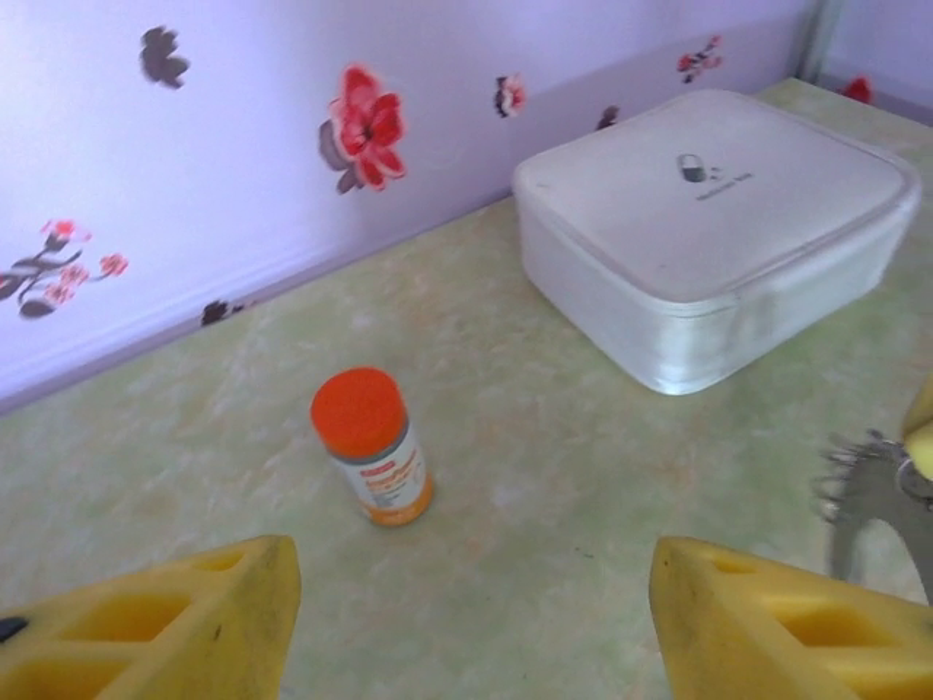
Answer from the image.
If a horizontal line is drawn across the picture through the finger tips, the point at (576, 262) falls above it.
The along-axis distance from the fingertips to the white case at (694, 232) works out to 13.0 inches.
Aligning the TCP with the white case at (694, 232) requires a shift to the right.
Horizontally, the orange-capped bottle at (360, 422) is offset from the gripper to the left.
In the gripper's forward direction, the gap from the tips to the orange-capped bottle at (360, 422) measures 7.2 inches.
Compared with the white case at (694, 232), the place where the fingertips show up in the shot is lower.
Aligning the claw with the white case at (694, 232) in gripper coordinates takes 6.1 inches to the right and 2.1 inches down.
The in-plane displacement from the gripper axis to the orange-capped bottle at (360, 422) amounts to 2.5 inches to the left and 4.5 inches down.
